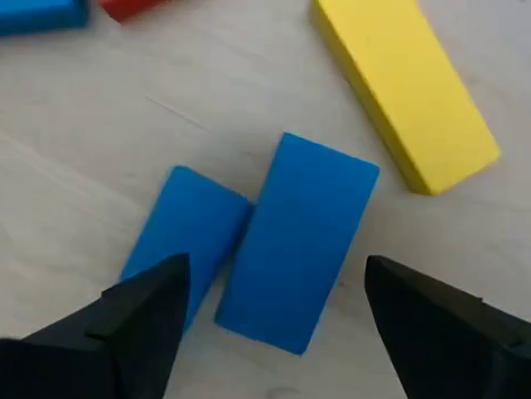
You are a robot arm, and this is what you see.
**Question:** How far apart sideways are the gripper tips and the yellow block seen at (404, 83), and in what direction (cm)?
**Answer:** It comes to 3.8 centimetres to the right.

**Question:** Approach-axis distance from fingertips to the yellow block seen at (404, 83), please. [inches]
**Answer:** Roughly 0.9 inches.

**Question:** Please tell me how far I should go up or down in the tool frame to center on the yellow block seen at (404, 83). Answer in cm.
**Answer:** Move the gripper 5.1 centimetres up.

